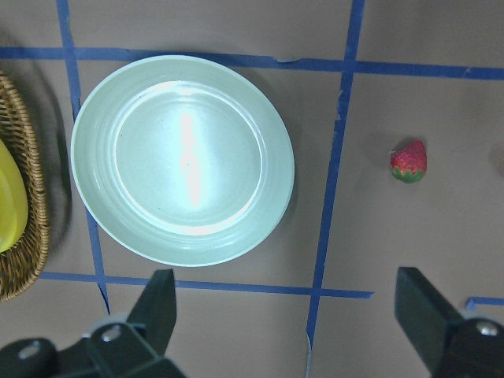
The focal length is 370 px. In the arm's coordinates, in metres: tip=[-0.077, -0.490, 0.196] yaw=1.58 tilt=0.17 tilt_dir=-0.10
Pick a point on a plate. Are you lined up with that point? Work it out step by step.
Plate: pixel (183, 157)
Where the gripper would land: (279, 157)
Offset right in the image: about -0.088 m
Offset up in the image: about -0.003 m
Image right, in the arm's axes = (cos(yaw), sin(yaw)) = (cos(1.58), sin(1.58)) = (-0.009, 1.000)
Image up, in the arm's axes = (-sin(yaw), cos(yaw)) = (-1.000, -0.009)
Move = offset right * image right + offset up * image up = -0.088 * (-0.009, 1.000) + (-0.003) * (-1.000, -0.009) = (0.004, -0.088) m
Goal = tip + move = (-0.077, -0.490) + (0.004, -0.088) = (-0.073, -0.578) m
Length of the move = sqrt(0.004^2 + (-0.088)^2) = 0.088 m
Lined up (within 0.02 m)? 0.088 >= 0.02, so no
